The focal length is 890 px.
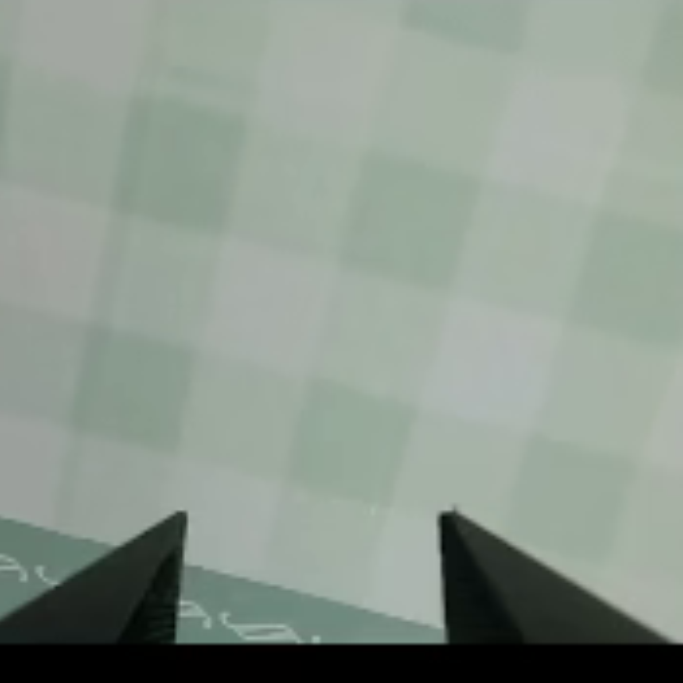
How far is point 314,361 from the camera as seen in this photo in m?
0.326

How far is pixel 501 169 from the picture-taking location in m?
0.312

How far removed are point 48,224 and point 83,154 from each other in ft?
0.092

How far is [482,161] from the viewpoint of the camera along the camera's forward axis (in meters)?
0.312

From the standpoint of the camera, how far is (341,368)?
327 millimetres

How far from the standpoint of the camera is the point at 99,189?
315 mm

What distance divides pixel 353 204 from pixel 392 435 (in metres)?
0.085

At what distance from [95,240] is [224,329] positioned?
56mm

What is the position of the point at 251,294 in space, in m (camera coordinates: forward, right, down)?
(0.322, -0.032, -0.017)

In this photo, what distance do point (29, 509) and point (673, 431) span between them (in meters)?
0.242

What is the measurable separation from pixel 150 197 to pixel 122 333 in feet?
0.166

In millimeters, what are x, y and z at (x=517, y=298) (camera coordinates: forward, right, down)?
(321, 62, -15)

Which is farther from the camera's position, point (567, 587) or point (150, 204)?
point (150, 204)

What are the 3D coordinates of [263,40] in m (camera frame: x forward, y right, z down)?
(0.304, -0.026, -0.101)

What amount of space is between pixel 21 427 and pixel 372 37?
0.189 m

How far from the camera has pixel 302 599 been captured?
34.2 cm

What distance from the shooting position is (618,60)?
1.002 ft

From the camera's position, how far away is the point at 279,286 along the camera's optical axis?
1.055 ft

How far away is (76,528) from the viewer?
13.35 inches
